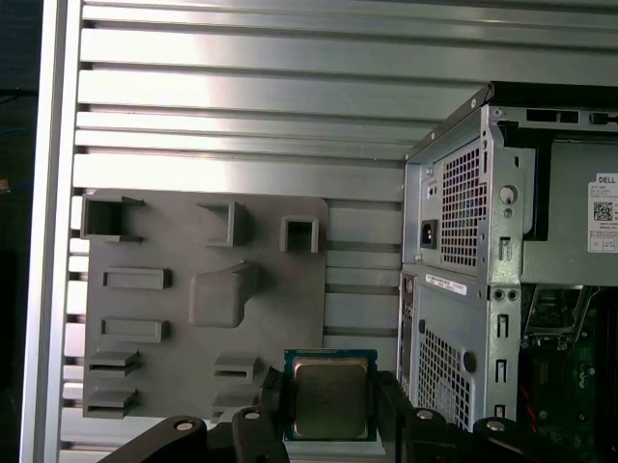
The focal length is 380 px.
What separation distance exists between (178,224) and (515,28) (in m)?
0.370

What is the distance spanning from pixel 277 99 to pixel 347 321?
218 mm

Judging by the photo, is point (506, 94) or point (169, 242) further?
point (169, 242)

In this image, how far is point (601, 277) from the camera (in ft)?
0.666

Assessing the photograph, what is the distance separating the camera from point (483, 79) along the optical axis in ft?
1.182

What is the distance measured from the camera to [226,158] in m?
0.357

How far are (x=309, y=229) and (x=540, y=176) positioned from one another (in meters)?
0.190

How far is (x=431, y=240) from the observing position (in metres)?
0.305

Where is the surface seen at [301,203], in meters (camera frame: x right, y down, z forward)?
(-0.007, -0.031, 0.352)

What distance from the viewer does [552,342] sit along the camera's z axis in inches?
13.51

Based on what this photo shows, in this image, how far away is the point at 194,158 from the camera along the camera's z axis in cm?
35.6

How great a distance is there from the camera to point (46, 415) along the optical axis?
353 millimetres

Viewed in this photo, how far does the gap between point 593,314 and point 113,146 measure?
0.473 meters

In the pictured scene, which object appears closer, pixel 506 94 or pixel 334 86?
pixel 506 94

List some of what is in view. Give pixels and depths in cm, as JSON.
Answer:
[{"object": "cpu", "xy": [330, 394], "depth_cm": 14.7}]

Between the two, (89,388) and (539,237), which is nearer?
(539,237)

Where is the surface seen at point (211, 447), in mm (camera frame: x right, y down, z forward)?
(-26, 56, 100)

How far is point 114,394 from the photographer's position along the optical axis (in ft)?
1.104
